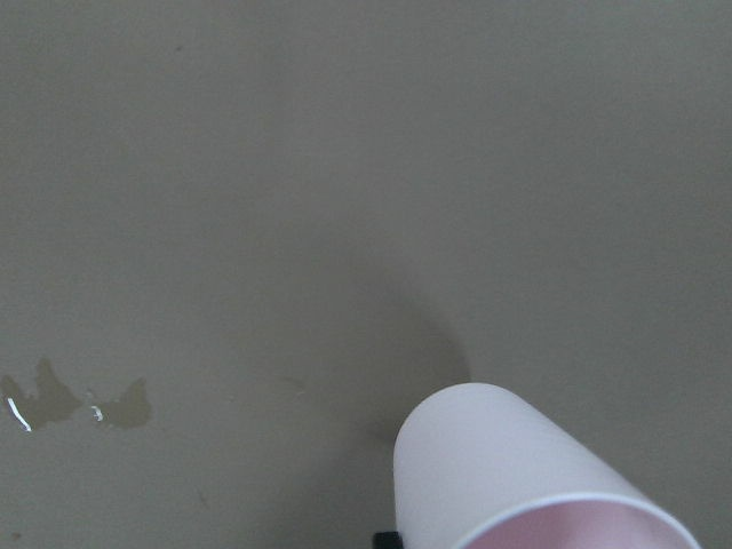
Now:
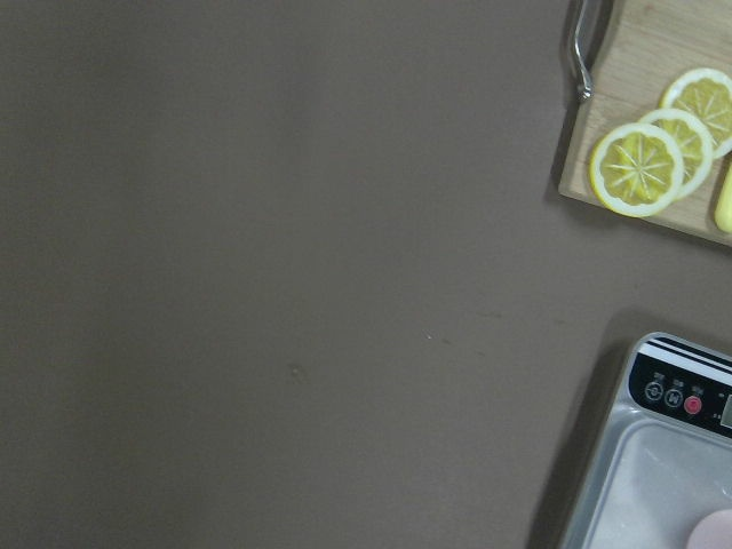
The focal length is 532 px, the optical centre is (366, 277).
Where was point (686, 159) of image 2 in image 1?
out of view
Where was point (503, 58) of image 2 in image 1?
out of view
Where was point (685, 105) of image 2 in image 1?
out of view
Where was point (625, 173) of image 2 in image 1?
out of view
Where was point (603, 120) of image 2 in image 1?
out of view
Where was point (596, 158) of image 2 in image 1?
out of view
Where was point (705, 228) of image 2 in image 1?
out of view
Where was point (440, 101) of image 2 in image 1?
out of view
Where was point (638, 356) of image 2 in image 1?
out of view
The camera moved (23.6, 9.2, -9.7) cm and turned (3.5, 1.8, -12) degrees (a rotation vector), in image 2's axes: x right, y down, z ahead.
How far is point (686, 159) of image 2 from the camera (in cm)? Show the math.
In image 1: out of view, so can't triangulate
Depth ≈ 33.6 cm
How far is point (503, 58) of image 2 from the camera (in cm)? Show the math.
In image 1: out of view, so can't triangulate
Depth ≈ 34.7 cm
